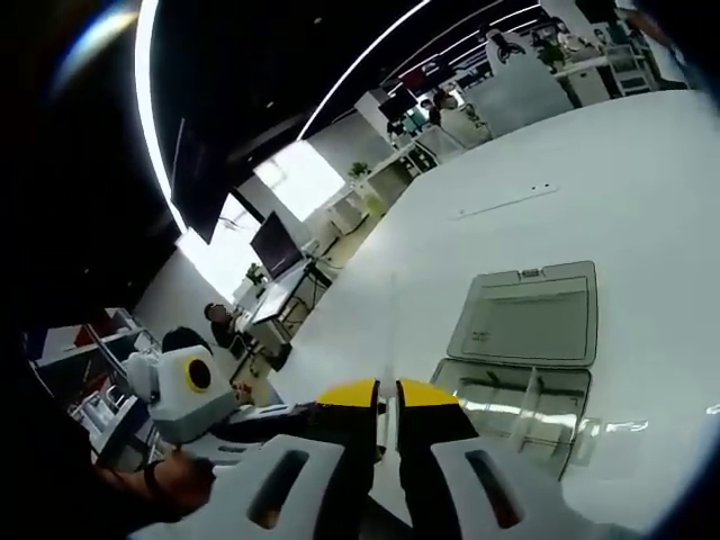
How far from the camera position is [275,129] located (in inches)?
139.29

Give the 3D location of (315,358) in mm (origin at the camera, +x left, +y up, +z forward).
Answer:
(155, -206, 542)

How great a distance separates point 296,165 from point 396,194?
2370mm

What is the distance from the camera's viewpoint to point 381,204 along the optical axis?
3946 millimetres

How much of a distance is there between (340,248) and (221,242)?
2276 millimetres

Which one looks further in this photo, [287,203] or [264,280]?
[287,203]

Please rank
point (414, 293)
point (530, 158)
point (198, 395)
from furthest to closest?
point (530, 158), point (414, 293), point (198, 395)

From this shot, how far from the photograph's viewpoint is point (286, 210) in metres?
4.415

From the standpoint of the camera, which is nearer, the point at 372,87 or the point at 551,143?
the point at 551,143

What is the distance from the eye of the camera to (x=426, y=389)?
9.3cm

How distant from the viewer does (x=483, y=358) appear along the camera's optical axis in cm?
22.2

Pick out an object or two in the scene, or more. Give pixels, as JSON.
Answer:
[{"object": "thin clear divider", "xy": [393, 338]}, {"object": "open clear fixture", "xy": [527, 388]}, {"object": "white counter", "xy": [630, 190]}]

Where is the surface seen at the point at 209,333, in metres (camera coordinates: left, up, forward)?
(2.837, -0.995, 3.149)

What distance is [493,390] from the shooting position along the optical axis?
0.705ft

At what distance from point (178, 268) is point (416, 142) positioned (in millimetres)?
4065

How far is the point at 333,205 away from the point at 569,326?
467.9cm

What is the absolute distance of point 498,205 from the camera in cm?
46.8

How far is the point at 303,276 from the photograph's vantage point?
0.811 m
